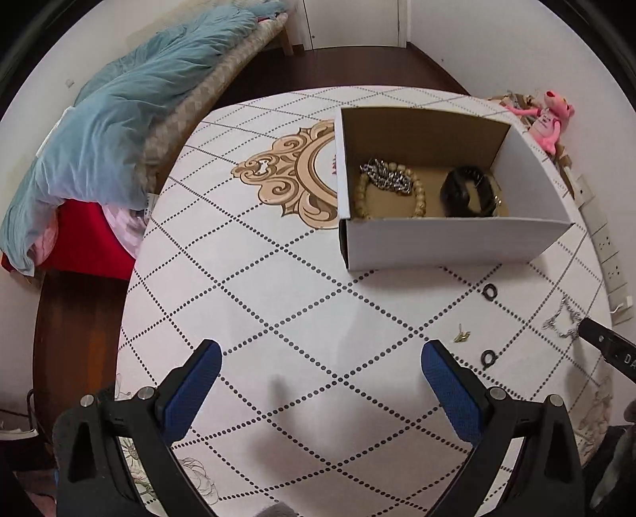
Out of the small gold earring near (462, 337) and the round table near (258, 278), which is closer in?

Of the small gold earring near (462, 337) and the round table near (258, 278), the camera is closer to the small gold earring.

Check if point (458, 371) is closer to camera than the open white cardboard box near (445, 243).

Yes

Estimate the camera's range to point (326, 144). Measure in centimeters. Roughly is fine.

Along the camera's viewing axis, point (326, 144) is 25 cm out.

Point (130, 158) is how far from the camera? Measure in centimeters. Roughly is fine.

In camera coordinates, point (130, 158) has a depth of 26 cm.

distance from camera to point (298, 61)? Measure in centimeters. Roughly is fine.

The camera sees point (298, 61) at a depth of 140 cm.

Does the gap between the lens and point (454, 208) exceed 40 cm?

No

